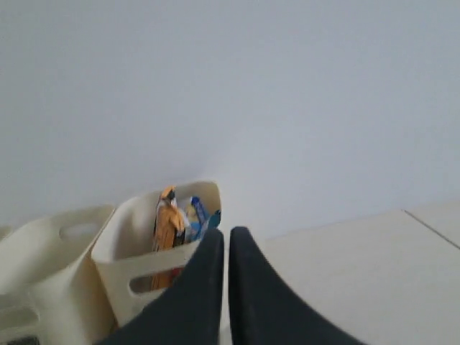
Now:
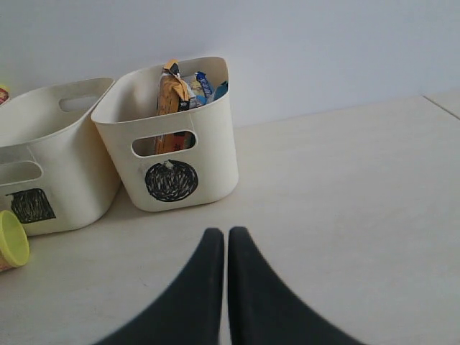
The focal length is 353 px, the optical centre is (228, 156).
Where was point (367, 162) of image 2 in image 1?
[361, 283]
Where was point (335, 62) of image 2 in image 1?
[319, 181]
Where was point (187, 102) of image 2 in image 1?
[183, 232]
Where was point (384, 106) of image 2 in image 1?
[371, 219]
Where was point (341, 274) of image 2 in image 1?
out of view
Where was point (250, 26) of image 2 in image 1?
[239, 154]
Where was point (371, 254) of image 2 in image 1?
out of view
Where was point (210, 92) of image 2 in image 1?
[204, 218]
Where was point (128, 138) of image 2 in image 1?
[125, 277]
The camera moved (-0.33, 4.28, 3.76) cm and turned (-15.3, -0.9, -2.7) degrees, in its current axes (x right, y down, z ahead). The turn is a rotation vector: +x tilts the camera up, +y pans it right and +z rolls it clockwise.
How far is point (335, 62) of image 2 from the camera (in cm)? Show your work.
Match in image 1: (319, 181)
Lens distortion: small
Without the rotation = (319, 181) rotated by (15.3, 0.9, 2.7) degrees = (327, 90)
Shift in y = 90 − 62 = 28 px
Pixels from centre = 90 − 156 = -66 px
Depth = (focal length × move down − pixels from centre × move ahead) ÷ shift = (353 × 4.28 − (-66) × 3.76) ÷ 28 = (1510.84 − (-248.16)) ÷ 28 = 1759 ÷ 28 = 62.8 cm
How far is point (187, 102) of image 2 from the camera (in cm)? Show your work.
Match in image 1: (183, 232)
Lens distortion: small
Without the rotation = (183, 232) rotated by (15.3, 0.9, 2.7) degrees = (188, 135)
Shift in y = 135 − 102 = 33 px
Pixels from centre = 135 − 156 = -21 px
Depth = (focal length × move down − pixels from centre × move ahead) ÷ shift = (353 × 4.28 − (-21) × 3.76) ÷ 33 = (1510.84 − (-78.96)) ÷ 33 = 1589.8 ÷ 33 = 48.2 cm
